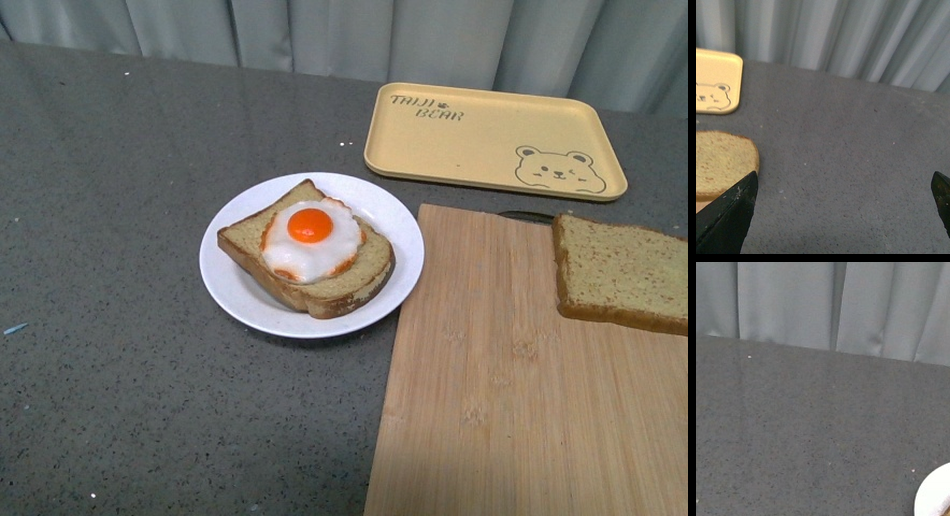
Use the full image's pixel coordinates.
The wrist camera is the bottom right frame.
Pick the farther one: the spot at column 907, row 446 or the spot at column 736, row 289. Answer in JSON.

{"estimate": "spot at column 736, row 289"}

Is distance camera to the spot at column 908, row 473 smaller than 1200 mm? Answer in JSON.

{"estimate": true}

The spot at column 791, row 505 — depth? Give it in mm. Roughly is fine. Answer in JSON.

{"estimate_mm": 434}

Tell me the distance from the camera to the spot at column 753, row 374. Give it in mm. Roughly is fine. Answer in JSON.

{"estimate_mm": 677}

